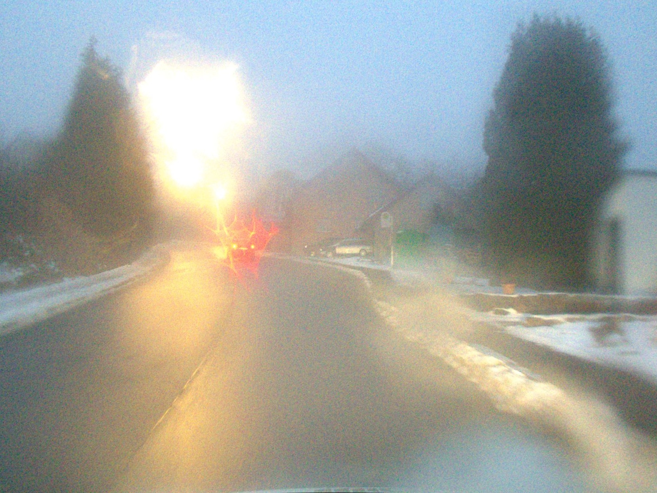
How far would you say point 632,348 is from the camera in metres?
9.04

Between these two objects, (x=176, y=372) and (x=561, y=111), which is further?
(x=561, y=111)

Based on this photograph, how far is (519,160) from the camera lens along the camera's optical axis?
22.1m

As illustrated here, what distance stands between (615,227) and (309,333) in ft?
44.7

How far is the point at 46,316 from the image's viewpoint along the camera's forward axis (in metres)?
13.1

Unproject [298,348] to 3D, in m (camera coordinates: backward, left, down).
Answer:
(-9.82, 0.45, 1.44)

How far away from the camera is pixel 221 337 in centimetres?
1095

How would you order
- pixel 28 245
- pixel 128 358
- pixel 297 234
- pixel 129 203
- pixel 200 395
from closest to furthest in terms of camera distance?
pixel 200 395 → pixel 128 358 → pixel 28 245 → pixel 129 203 → pixel 297 234

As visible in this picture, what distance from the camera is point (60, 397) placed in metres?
6.63

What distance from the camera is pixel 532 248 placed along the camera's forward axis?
72.2 ft

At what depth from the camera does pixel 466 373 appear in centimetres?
812

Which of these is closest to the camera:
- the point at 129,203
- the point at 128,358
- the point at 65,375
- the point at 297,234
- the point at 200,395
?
the point at 200,395

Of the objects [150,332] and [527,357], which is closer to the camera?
[527,357]

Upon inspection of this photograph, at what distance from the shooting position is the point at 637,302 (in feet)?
43.2

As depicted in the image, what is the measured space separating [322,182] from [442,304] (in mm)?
43479

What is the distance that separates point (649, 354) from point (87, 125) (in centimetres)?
3141

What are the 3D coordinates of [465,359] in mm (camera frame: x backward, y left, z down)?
(-8574, -1764, 1391)

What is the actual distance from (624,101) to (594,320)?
1273cm

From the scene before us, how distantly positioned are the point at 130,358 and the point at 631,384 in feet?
20.6

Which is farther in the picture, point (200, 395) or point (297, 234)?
point (297, 234)

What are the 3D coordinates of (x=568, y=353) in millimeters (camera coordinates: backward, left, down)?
(-9472, -3432, 1462)

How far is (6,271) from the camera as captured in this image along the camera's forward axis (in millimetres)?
17578

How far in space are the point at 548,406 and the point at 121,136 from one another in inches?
1289
